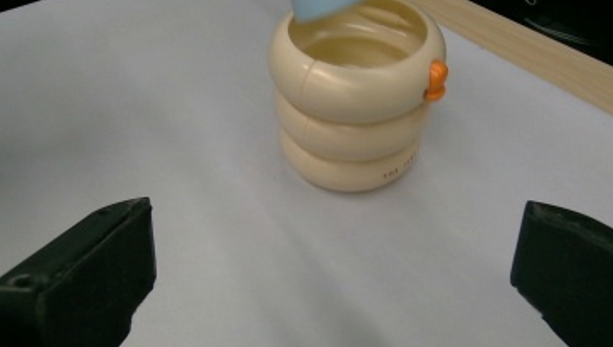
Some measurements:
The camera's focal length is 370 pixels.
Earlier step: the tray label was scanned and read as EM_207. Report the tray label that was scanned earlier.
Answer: EM_207
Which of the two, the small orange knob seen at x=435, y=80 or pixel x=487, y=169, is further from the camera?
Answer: Pixel x=487, y=169
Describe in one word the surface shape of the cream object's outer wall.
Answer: Ribbed
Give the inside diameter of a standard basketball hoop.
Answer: About 18 inches (46 cm)
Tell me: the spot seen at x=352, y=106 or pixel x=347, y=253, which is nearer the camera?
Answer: The spot seen at x=352, y=106
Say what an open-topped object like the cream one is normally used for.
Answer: Holding things inside it
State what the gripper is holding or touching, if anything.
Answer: The gripper is open and isn't holding anything.
